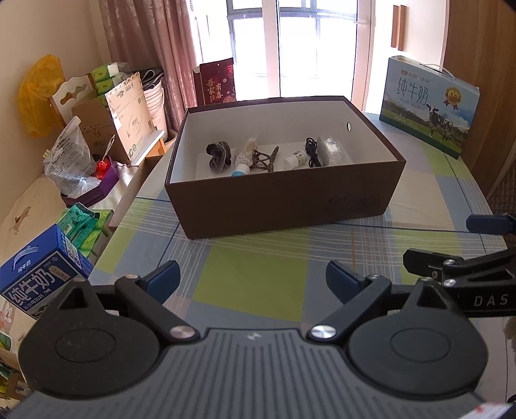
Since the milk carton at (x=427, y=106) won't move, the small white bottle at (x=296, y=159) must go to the right in the image to meet it.
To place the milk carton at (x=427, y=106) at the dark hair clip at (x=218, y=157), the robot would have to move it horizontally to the left in the image.
